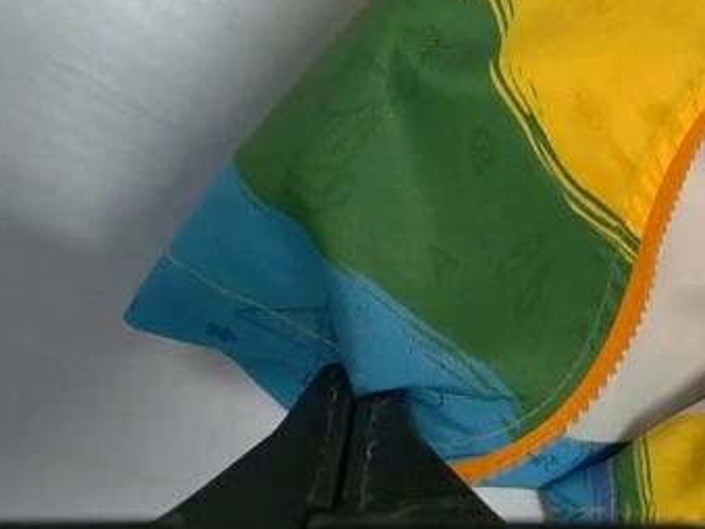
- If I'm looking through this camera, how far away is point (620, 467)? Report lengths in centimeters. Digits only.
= 25.9
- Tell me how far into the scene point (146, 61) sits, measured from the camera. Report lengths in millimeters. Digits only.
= 179
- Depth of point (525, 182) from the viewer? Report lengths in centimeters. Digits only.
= 16.1
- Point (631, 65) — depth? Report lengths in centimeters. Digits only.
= 16.9
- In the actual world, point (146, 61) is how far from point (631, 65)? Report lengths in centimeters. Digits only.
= 10.3
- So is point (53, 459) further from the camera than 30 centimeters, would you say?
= no
